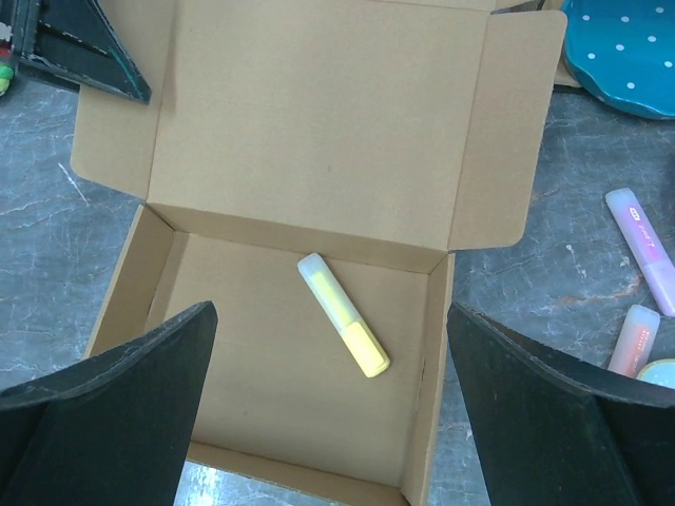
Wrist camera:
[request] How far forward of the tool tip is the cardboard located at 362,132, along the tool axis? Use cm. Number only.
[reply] 19.6
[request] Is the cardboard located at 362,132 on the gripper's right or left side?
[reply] right
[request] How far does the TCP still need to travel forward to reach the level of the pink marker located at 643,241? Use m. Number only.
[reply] 0.153
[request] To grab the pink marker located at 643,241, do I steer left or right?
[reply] right
